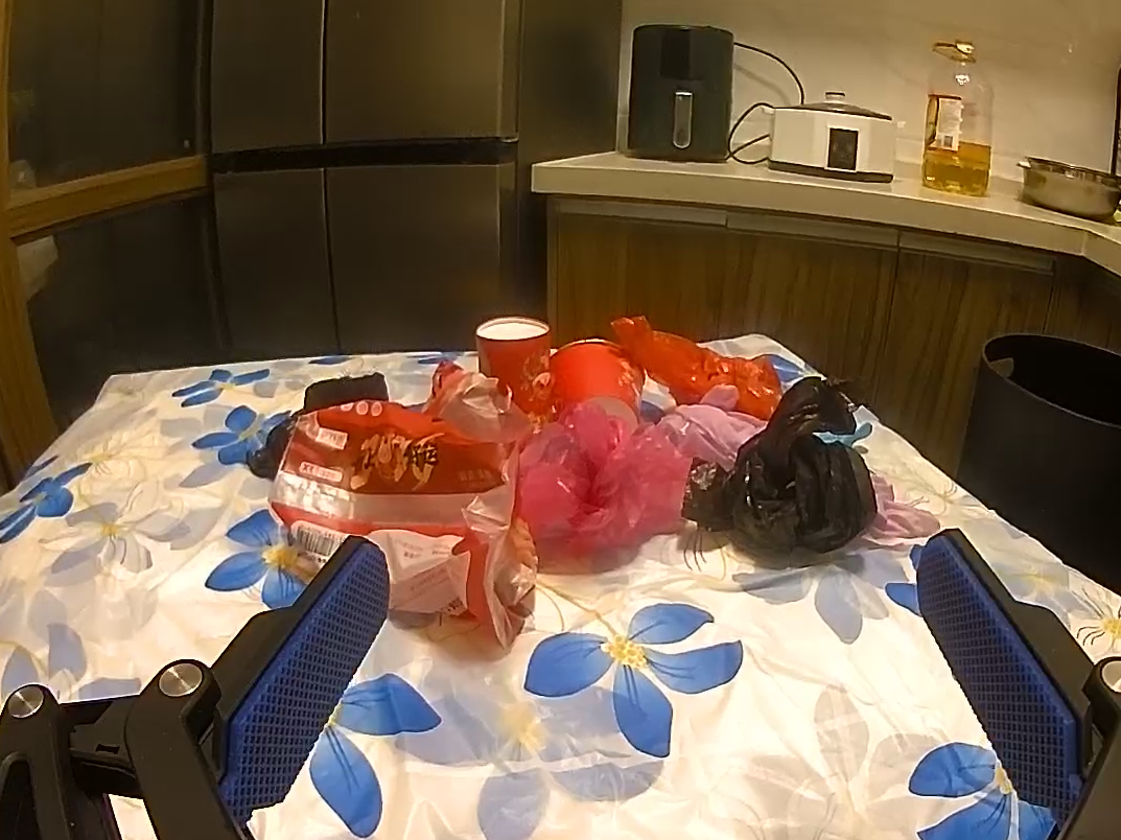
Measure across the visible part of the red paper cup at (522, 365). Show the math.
Physical size ≈ 4.8 cm
Opposite edges: (480, 365), (549, 365)
Size in the image = 549 − 480 = 69 px
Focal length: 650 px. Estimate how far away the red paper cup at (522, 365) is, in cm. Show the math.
Depth = focal length × physical size ÷ size in the image = 650 × 4.8 ÷ 69 = 45.2 cm
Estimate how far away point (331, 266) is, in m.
1.08
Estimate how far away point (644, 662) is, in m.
0.28
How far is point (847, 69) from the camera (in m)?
1.39
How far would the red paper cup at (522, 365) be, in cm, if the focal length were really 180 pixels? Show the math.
Depth = focal length × physical size ÷ size in the image = 180 × 4.8 ÷ 69 = 12.5 cm
